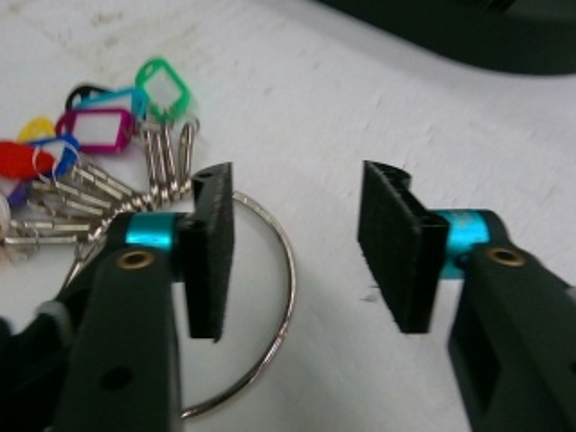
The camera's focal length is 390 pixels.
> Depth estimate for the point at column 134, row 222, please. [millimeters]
About 86 millimeters from the camera.
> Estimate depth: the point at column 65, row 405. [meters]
0.045 meters.
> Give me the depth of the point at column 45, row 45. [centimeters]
I'd say 23.2 centimeters.
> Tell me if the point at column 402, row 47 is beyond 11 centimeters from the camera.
yep
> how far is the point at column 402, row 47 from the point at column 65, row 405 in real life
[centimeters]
22.8 centimeters or so.
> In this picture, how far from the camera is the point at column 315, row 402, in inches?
About 4.6 inches.
